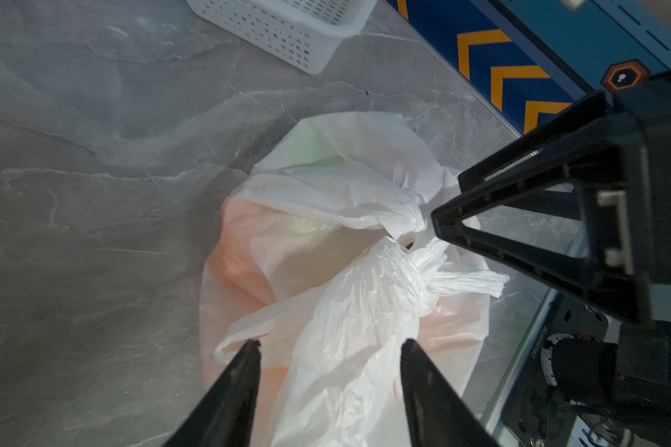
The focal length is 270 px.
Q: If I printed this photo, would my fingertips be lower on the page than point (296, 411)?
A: No
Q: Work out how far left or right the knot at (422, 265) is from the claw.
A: Right: 0.067 m
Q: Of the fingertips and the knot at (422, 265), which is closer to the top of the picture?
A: The knot at (422, 265)
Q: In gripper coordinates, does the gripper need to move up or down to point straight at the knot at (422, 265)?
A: Down
